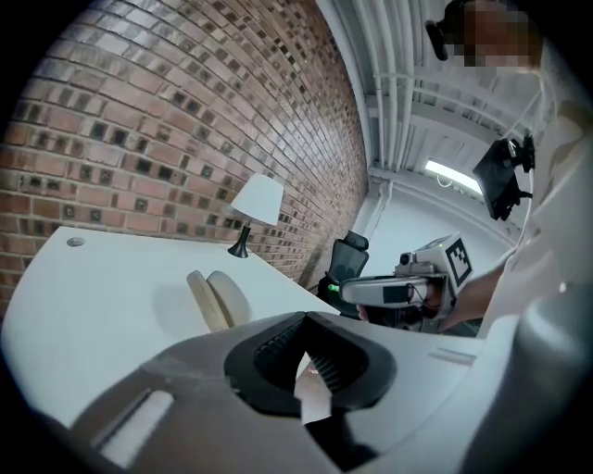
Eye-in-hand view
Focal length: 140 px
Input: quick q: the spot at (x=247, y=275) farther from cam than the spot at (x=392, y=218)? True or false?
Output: False.
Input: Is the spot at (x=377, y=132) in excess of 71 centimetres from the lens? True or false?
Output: True.
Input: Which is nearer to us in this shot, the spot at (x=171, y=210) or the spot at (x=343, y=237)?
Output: The spot at (x=171, y=210).
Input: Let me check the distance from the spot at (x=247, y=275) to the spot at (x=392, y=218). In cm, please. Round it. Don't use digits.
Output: Three hundred nineteen centimetres.
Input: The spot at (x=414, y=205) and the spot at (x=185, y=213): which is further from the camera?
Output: The spot at (x=414, y=205).
